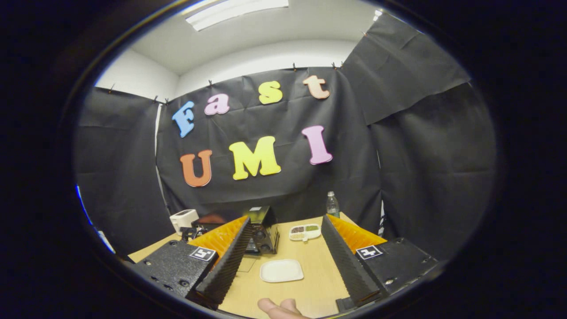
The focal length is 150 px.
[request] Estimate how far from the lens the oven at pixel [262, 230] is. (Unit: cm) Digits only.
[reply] 47.7
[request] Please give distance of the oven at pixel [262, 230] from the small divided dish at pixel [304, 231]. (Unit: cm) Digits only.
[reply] 29.2
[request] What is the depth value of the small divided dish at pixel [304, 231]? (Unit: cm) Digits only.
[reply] 66.1
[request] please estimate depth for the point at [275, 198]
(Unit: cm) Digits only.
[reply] 97.5
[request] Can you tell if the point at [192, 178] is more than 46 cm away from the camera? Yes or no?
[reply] Yes.
